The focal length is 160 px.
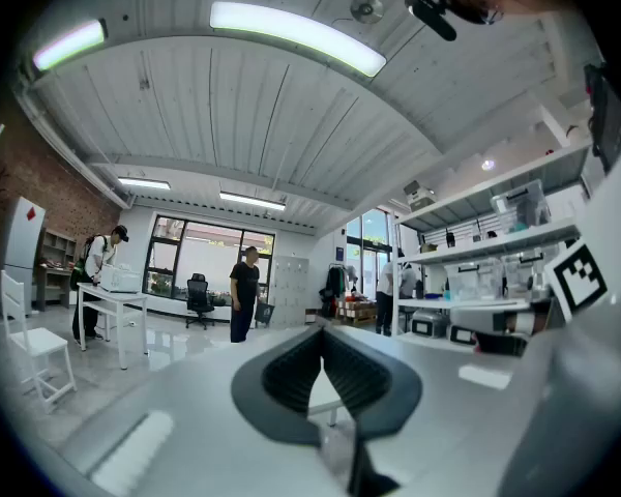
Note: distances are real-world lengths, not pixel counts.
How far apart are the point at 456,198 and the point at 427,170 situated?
94.8cm

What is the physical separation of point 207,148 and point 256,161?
73.9 centimetres

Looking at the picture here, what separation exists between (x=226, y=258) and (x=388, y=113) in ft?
14.442

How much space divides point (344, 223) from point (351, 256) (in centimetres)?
206.9

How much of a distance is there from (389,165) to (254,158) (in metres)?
1.993

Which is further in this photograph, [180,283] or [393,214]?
[180,283]

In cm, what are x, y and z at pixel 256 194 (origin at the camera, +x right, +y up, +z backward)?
(-112.0, 111.4, -302.7)

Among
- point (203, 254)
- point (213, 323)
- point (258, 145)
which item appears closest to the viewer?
point (258, 145)

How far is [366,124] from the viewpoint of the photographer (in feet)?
4.605

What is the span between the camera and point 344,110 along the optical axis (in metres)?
1.274

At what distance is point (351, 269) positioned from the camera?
4750mm

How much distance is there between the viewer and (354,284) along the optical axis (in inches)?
184.11

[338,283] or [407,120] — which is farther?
[338,283]

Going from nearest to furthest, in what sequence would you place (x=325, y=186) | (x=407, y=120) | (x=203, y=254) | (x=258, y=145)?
1. (x=407, y=120)
2. (x=258, y=145)
3. (x=325, y=186)
4. (x=203, y=254)

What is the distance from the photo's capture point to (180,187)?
2679 millimetres

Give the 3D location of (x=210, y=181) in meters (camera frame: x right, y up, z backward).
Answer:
(-1.905, 1.263, -2.568)

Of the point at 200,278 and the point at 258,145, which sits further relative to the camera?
the point at 200,278

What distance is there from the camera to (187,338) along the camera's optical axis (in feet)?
6.799

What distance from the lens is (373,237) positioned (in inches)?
230.67

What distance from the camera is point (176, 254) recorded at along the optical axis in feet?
11.152

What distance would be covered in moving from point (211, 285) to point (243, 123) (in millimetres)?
3699

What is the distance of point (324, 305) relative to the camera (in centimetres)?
408.9

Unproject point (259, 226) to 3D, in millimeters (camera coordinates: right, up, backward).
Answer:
(-1449, 628, -4283)
